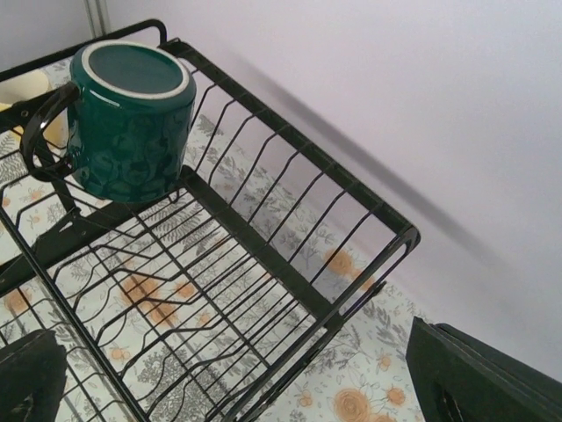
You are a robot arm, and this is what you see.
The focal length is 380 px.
Input: How far does the dark green glazed ceramic mug at (125, 97) sit to either side of the jaws?
A) 2.9 inches to the right B) 2.9 inches to the left
Output: B
Input: Give the straight-line distance between the rack at (192, 312) and the tool tip.
A) 23.6 inches B) 9.3 inches C) 5.9 inches D) 14.8 inches
Output: D
Input: Moving forward 5 inches along where it's aimed, does the hand stay short of the dark green glazed ceramic mug at (125, 97)?
A) Yes B) No
Output: A
Input: Going by the picture from the wrist, should the gripper shift up or shift down to point at the dark green glazed ceramic mug at (125, 97)?
A) up B) down
Output: A
